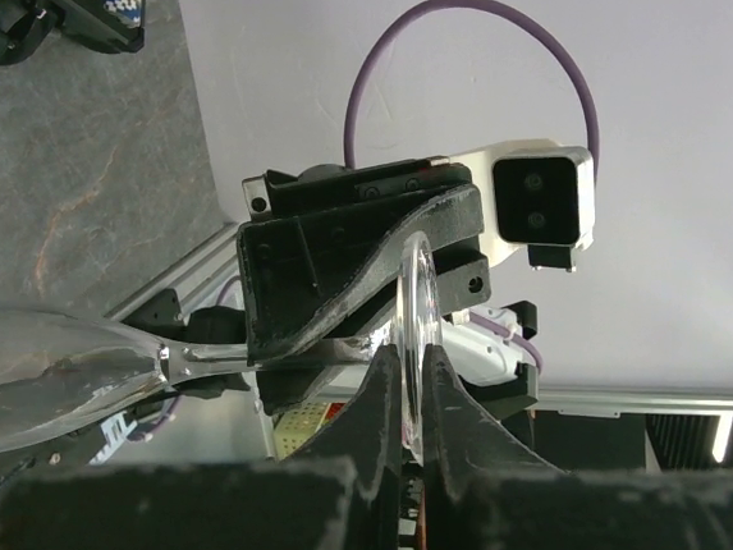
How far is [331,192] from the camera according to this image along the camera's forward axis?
23.9 centimetres

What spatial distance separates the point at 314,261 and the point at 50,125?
1.377 feet

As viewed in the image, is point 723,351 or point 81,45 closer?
point 81,45

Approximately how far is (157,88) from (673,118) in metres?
0.638

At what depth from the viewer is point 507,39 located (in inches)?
26.91

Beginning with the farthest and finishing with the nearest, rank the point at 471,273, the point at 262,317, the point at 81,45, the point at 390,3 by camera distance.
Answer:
the point at 390,3, the point at 81,45, the point at 471,273, the point at 262,317

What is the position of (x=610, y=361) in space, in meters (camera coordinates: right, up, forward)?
(0.389, -0.137, 0.840)

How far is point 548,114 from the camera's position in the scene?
0.707 meters

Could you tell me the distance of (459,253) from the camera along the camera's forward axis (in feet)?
0.774

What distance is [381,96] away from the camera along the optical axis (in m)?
0.745

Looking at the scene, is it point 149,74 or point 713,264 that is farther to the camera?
point 713,264

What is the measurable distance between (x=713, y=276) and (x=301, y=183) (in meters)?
0.735

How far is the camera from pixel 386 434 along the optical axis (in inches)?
3.31

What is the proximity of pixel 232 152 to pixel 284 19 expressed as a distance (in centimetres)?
19.7

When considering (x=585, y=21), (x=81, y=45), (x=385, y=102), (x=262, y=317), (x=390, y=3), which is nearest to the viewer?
(x=262, y=317)

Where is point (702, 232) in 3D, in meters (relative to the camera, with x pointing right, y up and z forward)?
(0.470, 0.060, 0.725)

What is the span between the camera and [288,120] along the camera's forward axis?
2.572ft

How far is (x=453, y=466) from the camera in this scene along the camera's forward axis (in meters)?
0.068

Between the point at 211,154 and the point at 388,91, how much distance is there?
0.892ft

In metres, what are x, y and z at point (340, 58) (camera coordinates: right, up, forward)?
(-0.032, 0.285, 0.736)

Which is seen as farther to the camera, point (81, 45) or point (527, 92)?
point (527, 92)

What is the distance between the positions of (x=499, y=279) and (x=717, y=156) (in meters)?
0.336

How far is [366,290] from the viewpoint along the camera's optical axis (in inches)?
7.39
